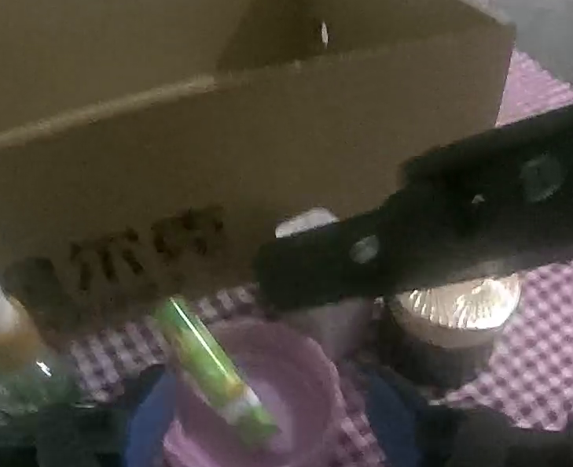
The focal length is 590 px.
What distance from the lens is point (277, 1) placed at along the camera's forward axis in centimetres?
42.6

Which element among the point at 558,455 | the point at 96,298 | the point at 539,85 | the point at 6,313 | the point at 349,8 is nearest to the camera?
the point at 558,455

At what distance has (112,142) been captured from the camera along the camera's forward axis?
0.207m

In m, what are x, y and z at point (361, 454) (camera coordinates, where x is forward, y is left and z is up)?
(0.239, -0.032, -0.093)

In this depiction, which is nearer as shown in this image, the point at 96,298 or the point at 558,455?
the point at 558,455

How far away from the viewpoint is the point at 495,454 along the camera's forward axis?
8.4cm

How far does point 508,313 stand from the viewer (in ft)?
0.818

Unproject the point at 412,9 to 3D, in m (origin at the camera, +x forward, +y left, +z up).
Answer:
(0.337, -0.077, 0.136)

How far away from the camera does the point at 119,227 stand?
0.767ft

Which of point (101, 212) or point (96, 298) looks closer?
point (101, 212)

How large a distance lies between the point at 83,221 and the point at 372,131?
132mm

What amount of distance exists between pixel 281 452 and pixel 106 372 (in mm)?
89

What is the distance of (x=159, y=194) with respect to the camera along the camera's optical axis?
23.2 centimetres

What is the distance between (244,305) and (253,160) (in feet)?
0.250

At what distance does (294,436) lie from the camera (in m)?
0.228

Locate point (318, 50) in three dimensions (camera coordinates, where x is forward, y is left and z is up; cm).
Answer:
(45.4, -2.6, 14.4)

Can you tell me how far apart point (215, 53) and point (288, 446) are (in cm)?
30.5

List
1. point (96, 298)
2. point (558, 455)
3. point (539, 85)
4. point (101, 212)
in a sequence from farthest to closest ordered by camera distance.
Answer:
point (539, 85)
point (96, 298)
point (101, 212)
point (558, 455)

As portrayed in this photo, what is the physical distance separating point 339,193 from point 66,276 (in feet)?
0.425

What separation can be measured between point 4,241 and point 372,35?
0.275 metres

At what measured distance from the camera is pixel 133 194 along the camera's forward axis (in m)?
0.226

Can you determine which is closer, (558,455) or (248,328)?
(558,455)

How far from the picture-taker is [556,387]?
0.246 meters
